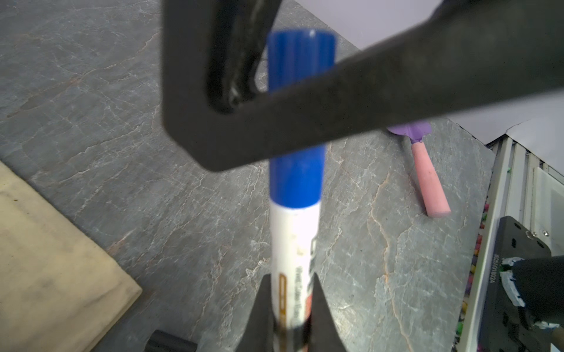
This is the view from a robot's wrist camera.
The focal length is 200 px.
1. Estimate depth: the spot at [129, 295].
15.6 centimeters
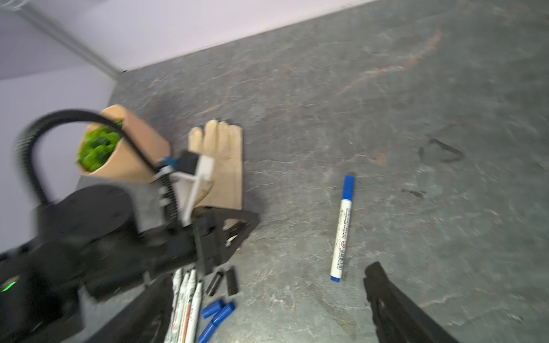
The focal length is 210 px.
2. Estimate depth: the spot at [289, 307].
30.4 centimeters
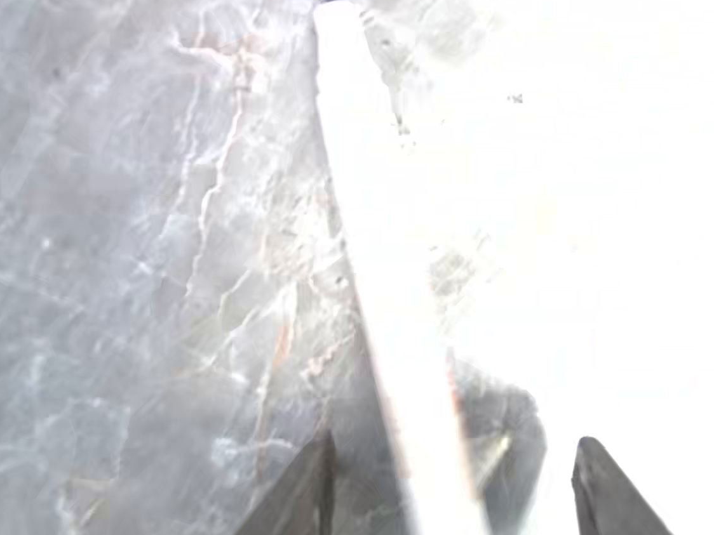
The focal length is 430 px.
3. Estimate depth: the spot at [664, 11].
10.0 centimeters
